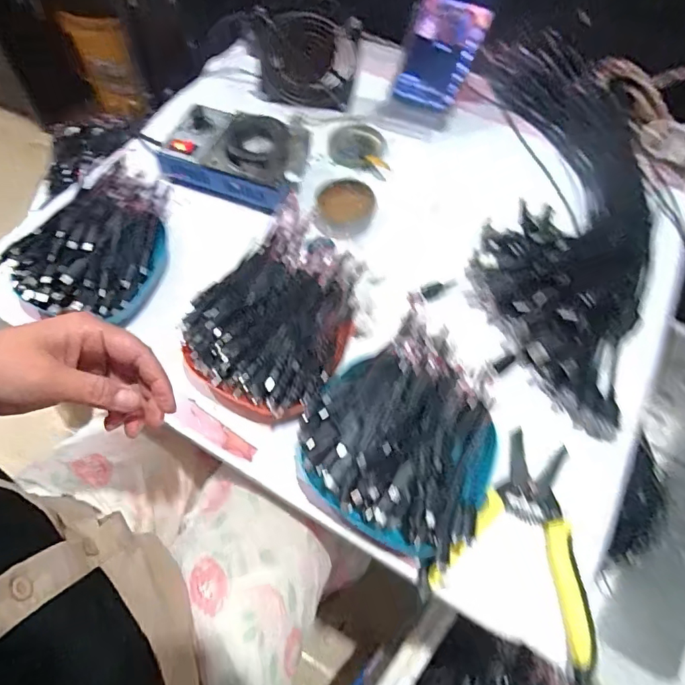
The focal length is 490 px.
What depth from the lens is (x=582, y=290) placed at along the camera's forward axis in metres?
0.482

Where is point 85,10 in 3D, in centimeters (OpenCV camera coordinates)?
(-54.7, -70.6, 94.8)

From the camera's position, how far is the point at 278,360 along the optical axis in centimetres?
40.6

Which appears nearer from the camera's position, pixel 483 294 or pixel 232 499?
pixel 232 499

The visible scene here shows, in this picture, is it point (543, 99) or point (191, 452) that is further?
point (543, 99)

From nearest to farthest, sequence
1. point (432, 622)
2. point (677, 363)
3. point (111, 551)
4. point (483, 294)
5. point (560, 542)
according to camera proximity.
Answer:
point (111, 551) < point (560, 542) < point (483, 294) < point (432, 622) < point (677, 363)

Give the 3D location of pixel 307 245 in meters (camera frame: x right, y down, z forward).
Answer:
(-0.036, -0.092, 0.463)

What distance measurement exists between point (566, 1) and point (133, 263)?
1.856 ft

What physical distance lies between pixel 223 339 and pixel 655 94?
562 millimetres

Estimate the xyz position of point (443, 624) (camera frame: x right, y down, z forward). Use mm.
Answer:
(105, 309, 574)

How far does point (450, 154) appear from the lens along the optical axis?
23.54 inches

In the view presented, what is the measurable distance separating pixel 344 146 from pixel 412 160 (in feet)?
0.267

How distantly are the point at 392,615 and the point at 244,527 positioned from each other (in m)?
0.499

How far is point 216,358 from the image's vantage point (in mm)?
398

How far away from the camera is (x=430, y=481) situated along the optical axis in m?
0.376

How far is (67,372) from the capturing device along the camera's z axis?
0.945 ft

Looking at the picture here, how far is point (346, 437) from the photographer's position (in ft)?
1.262

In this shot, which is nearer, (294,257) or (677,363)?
(294,257)

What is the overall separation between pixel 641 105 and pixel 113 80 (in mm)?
1118

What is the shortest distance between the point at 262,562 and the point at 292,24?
56.5 centimetres

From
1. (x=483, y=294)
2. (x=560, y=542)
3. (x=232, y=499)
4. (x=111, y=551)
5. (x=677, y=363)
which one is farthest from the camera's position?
(x=677, y=363)

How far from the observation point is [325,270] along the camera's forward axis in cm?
44.9

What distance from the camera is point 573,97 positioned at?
2.046 ft
